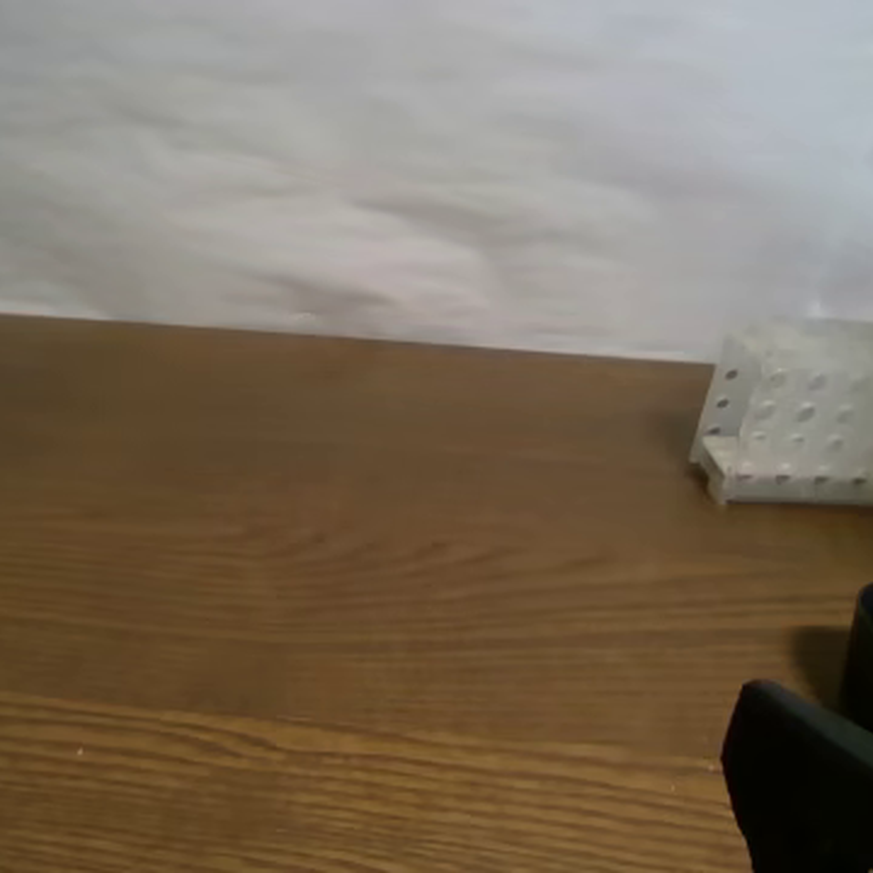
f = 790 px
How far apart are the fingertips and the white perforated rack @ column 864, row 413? 438 mm
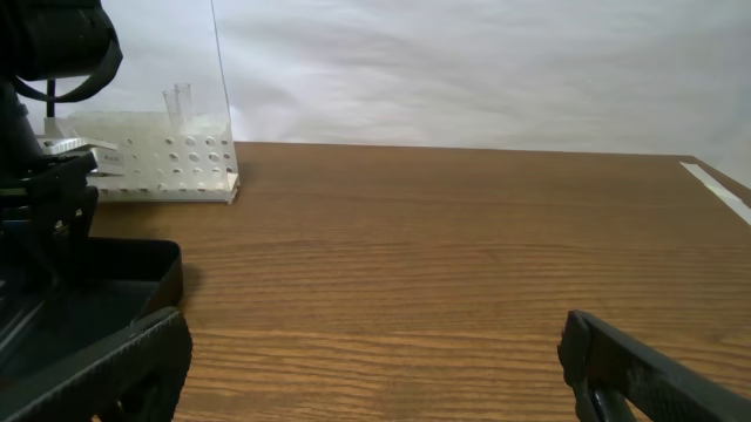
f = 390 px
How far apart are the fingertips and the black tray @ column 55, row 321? 329 mm
